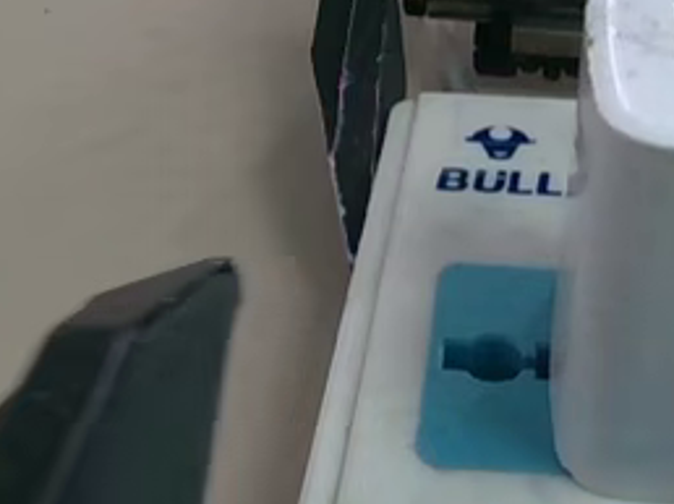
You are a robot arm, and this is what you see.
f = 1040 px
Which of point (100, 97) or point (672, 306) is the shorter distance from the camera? Point (672, 306).
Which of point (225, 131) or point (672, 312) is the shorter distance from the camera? Point (672, 312).
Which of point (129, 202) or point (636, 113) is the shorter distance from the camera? Point (636, 113).
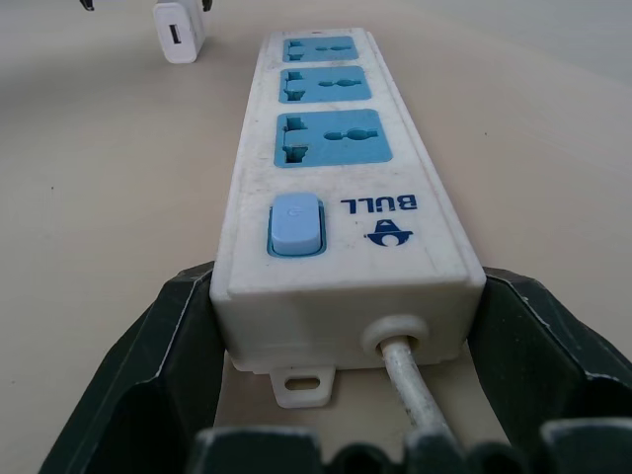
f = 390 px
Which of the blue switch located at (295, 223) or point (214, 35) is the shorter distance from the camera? The blue switch located at (295, 223).
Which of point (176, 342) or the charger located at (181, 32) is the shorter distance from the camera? Point (176, 342).
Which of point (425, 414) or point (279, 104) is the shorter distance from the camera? Point (425, 414).
